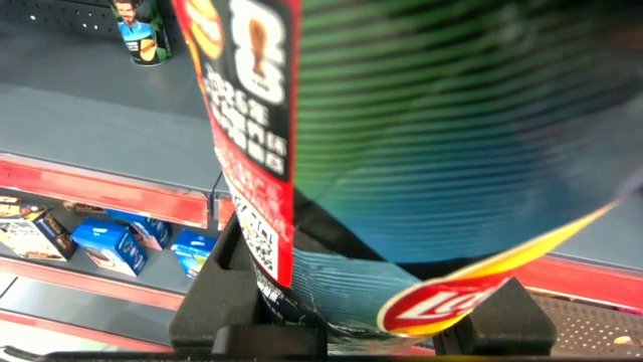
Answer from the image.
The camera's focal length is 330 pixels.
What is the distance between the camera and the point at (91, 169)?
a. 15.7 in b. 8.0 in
a
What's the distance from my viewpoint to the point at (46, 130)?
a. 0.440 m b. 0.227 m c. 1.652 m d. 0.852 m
a
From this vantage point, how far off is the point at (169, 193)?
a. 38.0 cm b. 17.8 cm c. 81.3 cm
a
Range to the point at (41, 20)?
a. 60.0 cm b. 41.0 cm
a
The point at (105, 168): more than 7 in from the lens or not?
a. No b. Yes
b
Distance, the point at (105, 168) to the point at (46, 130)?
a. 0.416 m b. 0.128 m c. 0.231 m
b
